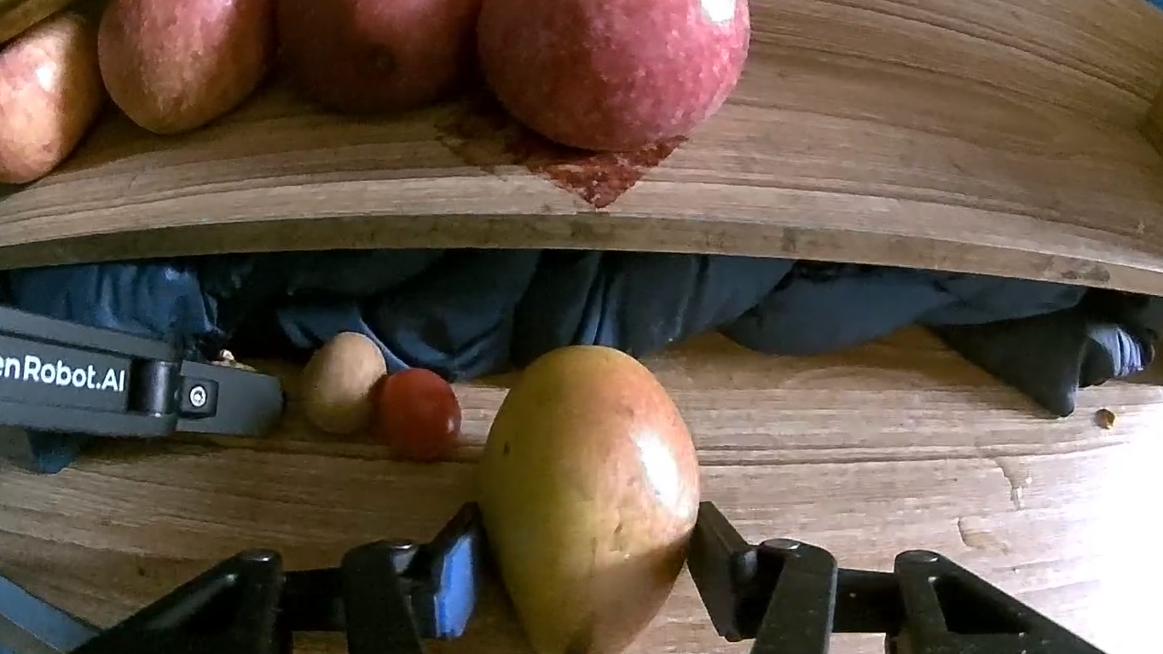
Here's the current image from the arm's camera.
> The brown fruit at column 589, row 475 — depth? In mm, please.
122 mm.
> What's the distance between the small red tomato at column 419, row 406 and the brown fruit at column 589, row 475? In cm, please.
6.9 cm.
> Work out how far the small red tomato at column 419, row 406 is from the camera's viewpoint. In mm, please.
171 mm.
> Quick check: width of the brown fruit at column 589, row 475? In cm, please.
4.6 cm.
